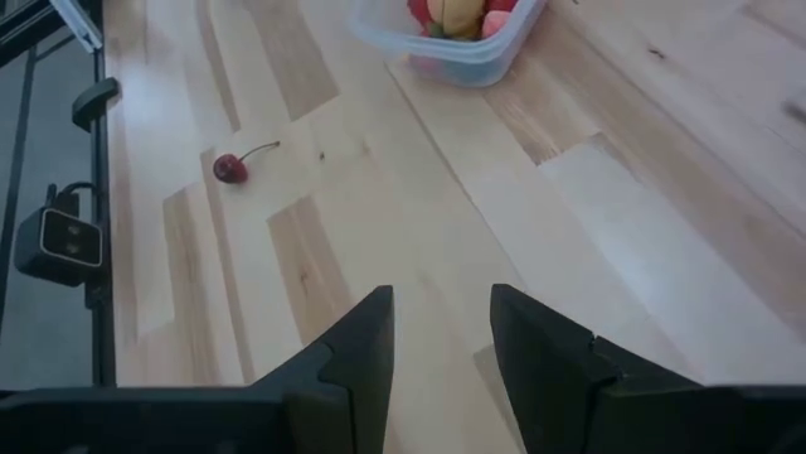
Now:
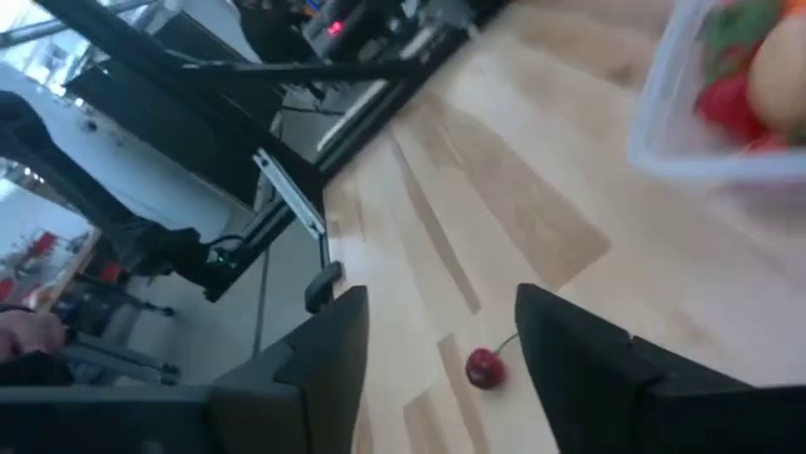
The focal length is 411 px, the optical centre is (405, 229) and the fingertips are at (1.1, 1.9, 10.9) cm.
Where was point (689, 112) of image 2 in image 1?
[404, 5]
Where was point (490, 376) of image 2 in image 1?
[233, 174]
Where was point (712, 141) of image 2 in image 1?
[408, 26]
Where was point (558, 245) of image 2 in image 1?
[306, 87]
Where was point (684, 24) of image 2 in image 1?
out of view
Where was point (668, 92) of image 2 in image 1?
out of view
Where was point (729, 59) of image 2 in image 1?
out of view
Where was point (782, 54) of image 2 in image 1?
out of view
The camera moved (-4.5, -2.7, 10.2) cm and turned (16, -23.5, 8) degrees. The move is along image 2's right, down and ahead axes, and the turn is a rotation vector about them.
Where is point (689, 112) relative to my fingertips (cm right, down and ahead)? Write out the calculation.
In image 1: (404, 5)
Lens distortion: small
Corrected for the turn = (404, 5) rotated by (-16, 23.5, -8) degrees = (550, 119)
Parallax in x = 550 − 689 = -139 px
Pixels from centre = 550 − 405 = 145 px
Depth = (focal length × move right − pixels from centre × move ahead) ÷ parallax = (411 × (-4.5) − 145 × 10.2) ÷ (-139) = (-1849.5 − 1479) ÷ (-139) = -3328.5 ÷ (-139) = 23.9 cm
Right of the camera ≈ 16.7 cm
Down from the camera ≈ -6.9 cm
Offset = (right, down, depth) − fingertips = (16.7, -6.9, 23.9) − (1.1, 1.9, 10.9) = (15.6, -8.8, 13.0) cm
Would closing now pinch that exact spot? no
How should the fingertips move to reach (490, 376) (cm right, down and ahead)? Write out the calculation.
In image 1: (233, 174)
Lens distortion: small
Corrected for the turn = (233, 174) rotated by (-16, 23.5, -8) degrees = (413, 302)
Parallax in x = 413 − 490 = -77 px
Pixels from centre = 413 − 405 = 8 px
Depth = (focal length × move right − pixels from centre × move ahead) ÷ parallax = (411 × (-4.5) − 8 × 10.2) ÷ (-77) = (-1849.5 − 81.6) ÷ (-77) = -1931.1 ÷ (-77) = 25.1 cm
Right of the camera = (x − centre x) × depth ÷ focal length = (490 − 405) × 25.1 ÷ 411 = 5.2 cm
Down from the camera = (y − centre y) × depth ÷ focal length = (376 − 229) × 25.1 ÷ 411 = 9.0 cm
Offset = (right, down, depth) − fingertips = (5.2, 9.0, 25.1) − (1.1, 1.9, 10.9) = (4.1, 7.1, 14.2) cm
Would closing now pinch that exact spot? no
